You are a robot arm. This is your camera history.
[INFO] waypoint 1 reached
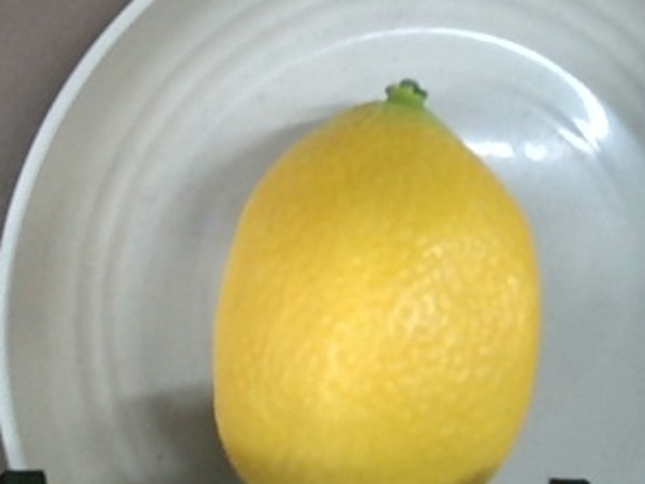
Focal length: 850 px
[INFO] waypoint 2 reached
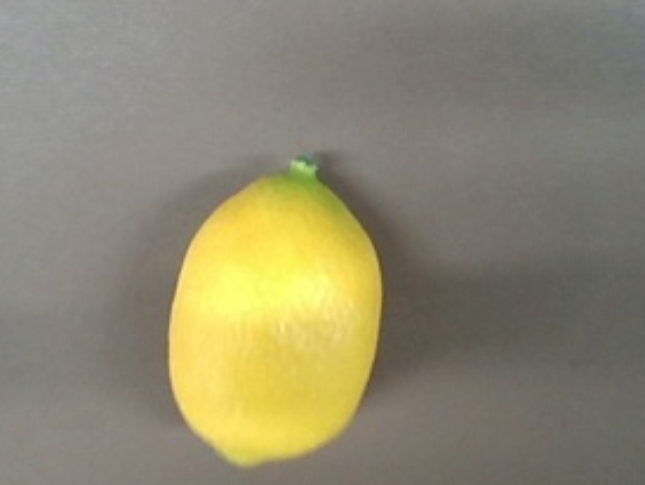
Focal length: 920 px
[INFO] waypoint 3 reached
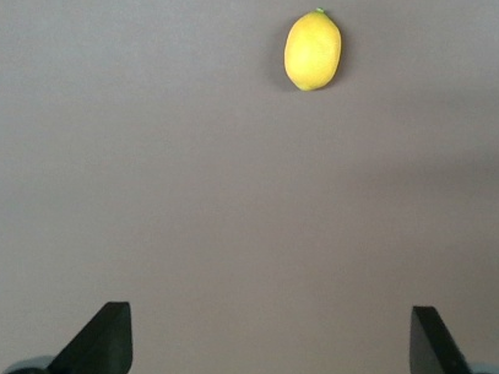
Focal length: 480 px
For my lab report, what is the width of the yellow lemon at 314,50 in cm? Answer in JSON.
{"estimate_cm": 6.4}

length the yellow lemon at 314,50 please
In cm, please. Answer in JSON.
{"estimate_cm": 9.3}

